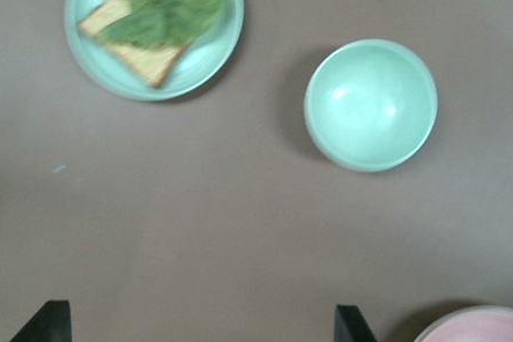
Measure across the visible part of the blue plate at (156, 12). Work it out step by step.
Real span ≈ 20.5 cm
Endpoints: (65, 12), (243, 12)
Span in pixels = 243 − 65 = 178 px
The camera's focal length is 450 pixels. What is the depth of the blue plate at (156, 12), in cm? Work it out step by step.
Distance from the camera = focal length × real span / span in pixels = 450 × 20.5 / 178 = 51.8 cm
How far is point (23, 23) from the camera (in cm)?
53.7
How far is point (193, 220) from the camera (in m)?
0.528
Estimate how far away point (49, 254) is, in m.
0.535
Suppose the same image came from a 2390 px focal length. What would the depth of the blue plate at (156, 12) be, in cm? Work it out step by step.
Distance from the camera = focal length × real span / span in pixels = 2390 × 20.5 / 178 = 275.3 cm
